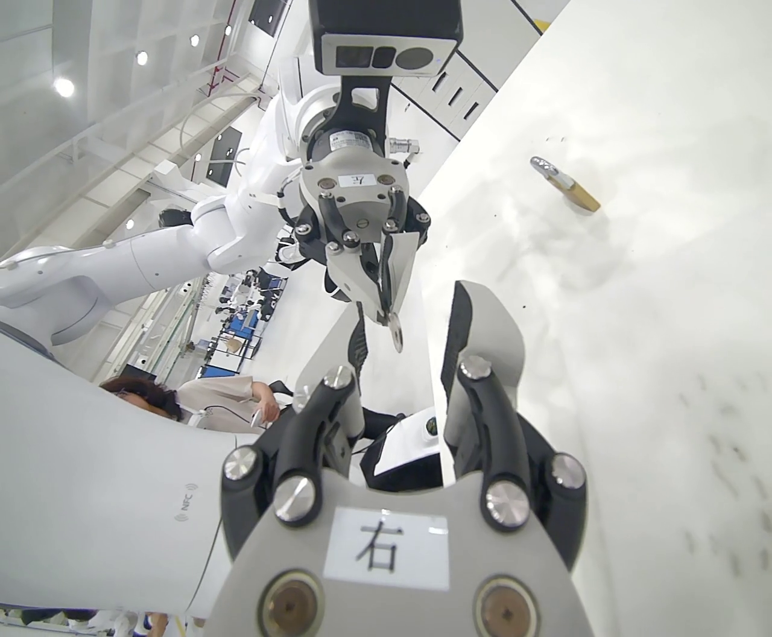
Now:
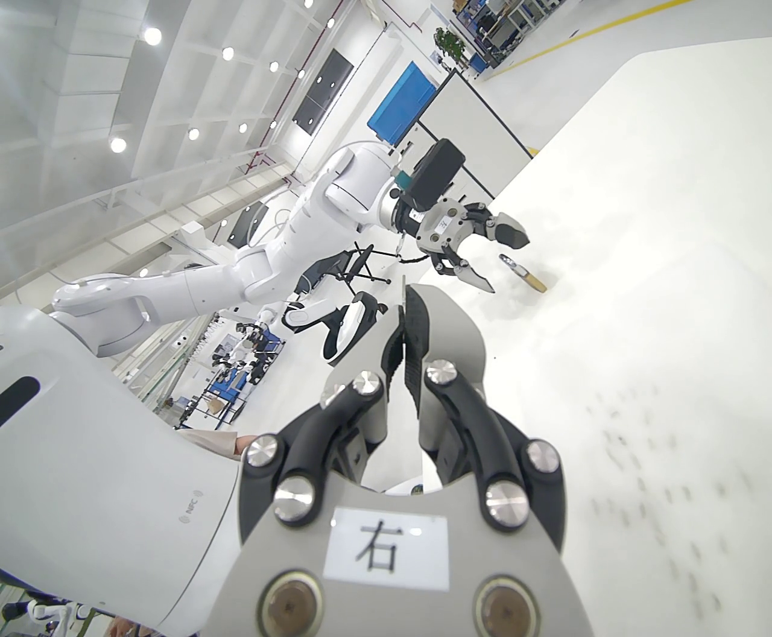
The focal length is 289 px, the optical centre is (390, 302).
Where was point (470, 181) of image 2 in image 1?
[466, 69]
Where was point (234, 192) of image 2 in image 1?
[201, 120]
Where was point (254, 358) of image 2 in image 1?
[261, 296]
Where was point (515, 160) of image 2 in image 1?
[521, 35]
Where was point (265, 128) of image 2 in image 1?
[219, 37]
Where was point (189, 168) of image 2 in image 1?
[147, 99]
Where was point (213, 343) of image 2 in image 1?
[218, 286]
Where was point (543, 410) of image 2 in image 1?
[603, 389]
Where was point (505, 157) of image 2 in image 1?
[509, 33]
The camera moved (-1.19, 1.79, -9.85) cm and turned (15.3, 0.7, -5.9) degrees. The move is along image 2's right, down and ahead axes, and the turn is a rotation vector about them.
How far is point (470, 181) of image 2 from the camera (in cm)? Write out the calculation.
Match in image 1: (466, 69)
Lens distortion: too large to triangulate
Depth ≈ 225.9 cm
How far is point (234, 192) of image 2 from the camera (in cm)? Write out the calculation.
Match in image 1: (201, 120)
Lens distortion: too large to triangulate
Depth ≈ 569.3 cm
